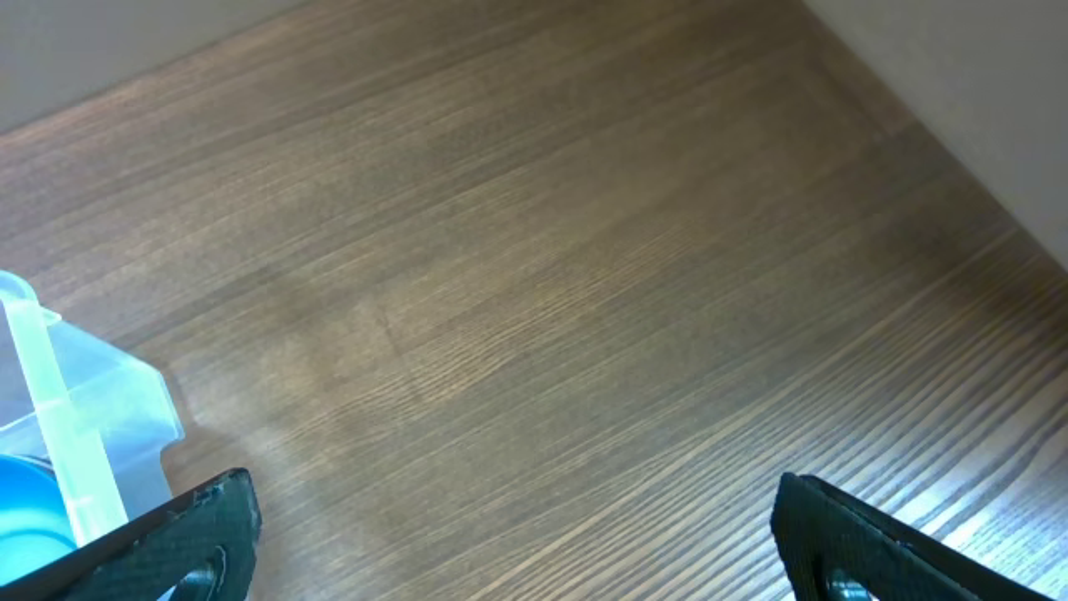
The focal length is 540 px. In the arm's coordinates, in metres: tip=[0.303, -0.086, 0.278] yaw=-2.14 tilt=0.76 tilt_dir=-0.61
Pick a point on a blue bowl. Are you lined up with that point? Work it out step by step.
Blue bowl: at (35, 525)
Going straight down, the gripper lands at: (510, 489)
Error right in the image ≈ -0.267 m
Error up in the image ≈ -0.022 m
Image right, in the arm's axes = (cos(yaw), sin(yaw)) = (cos(-2.14), sin(-2.14)) = (-0.539, -0.842)
Image up, in the arm's axes = (-sin(yaw), cos(yaw)) = (0.842, -0.539)
Move = error right × image right + error up × image up = -0.267 × (-0.539, -0.842) + (-0.022) × (0.842, -0.539) = (0.125, 0.237) m
Goal = tip + move = (0.303, -0.086) + (0.125, 0.237) = (0.428, 0.151) m
Distance to move = √(0.125² + 0.237²) = 0.268 m
Lined up (within 0.02 m)? 0.268 ≥ 0.02, so no
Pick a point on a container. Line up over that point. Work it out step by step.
Container: at (57, 359)
Going straight down, the gripper lands at: (510, 489)
Error right in the image ≈ -0.235 m
Error up in the image ≈ 0.060 m
Image right, in the arm's axes = (cos(yaw), sin(yaw)) = (cos(-2.14), sin(-2.14)) = (-0.539, -0.842)
Image up, in the arm's axes = (-sin(yaw), cos(yaw)) = (0.842, -0.539)
Move = error right × image right + error up × image up = -0.235 × (-0.539, -0.842) + 0.060 × (0.842, -0.539) = (0.177, 0.166) m
Goal = tip + move = (0.303, -0.086) + (0.177, 0.166) = (0.480, 0.080) m
Distance to move = √(0.177² + 0.166²) = 0.243 m
Lined up already (within 0.02 m)? 0.243 ≥ 0.02, so no
